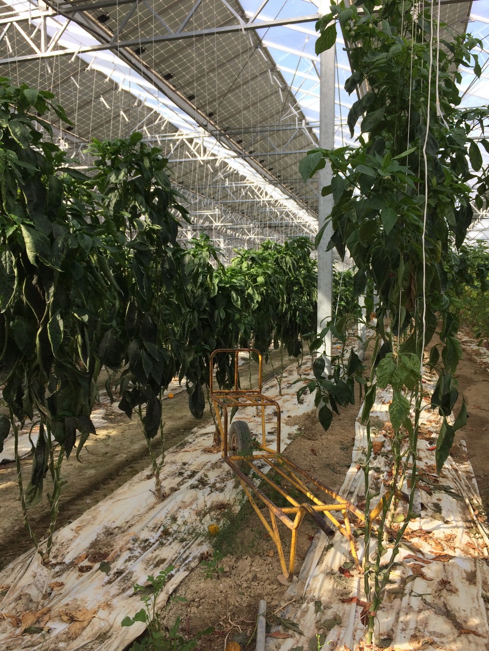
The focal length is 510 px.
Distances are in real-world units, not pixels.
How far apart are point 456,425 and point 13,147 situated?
207 centimetres

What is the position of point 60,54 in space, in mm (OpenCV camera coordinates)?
(-2361, -3483, 6590)

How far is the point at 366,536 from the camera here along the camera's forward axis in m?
2.22

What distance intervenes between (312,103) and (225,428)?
891cm

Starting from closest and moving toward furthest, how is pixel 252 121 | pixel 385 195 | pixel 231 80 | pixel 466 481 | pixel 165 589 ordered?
pixel 385 195
pixel 165 589
pixel 466 481
pixel 231 80
pixel 252 121

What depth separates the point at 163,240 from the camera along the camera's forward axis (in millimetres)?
2926

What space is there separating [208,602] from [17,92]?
2.42 m

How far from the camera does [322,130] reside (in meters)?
4.88

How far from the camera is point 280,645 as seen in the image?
2164 millimetres

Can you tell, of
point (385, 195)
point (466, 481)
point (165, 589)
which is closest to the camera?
point (385, 195)

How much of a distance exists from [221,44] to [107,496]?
22.2 ft

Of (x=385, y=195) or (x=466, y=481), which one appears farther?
(x=466, y=481)

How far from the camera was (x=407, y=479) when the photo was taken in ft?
12.6

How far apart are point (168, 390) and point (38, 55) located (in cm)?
477

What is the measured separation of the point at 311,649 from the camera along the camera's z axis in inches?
84.0

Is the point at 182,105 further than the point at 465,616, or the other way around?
the point at 182,105

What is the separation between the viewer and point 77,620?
7.77 feet

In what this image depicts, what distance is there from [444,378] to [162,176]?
186 centimetres

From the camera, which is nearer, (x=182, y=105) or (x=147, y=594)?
(x=147, y=594)

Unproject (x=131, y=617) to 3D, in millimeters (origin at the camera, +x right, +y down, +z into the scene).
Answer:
(-521, 1348, 2367)

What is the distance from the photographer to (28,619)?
2354 millimetres

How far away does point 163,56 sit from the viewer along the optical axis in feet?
25.3

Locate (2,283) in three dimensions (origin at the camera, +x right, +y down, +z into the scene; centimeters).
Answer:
(-94, -17, 200)
